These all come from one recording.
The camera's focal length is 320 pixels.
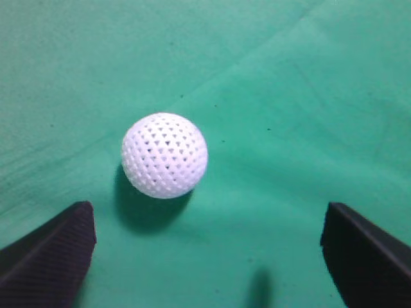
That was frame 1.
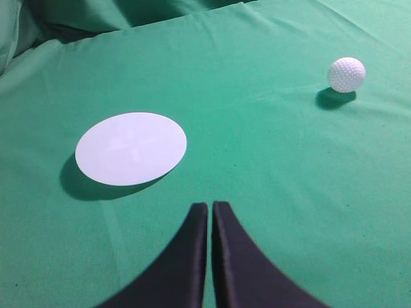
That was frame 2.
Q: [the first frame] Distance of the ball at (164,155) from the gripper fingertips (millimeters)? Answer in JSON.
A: {"answer_mm": 34}
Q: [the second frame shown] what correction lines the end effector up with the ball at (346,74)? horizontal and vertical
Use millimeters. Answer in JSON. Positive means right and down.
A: {"right_mm": 153, "down_mm": -18}
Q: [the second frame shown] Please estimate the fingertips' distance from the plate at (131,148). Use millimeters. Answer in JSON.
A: {"answer_mm": 242}
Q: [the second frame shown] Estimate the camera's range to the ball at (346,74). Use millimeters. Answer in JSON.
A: {"answer_mm": 354}
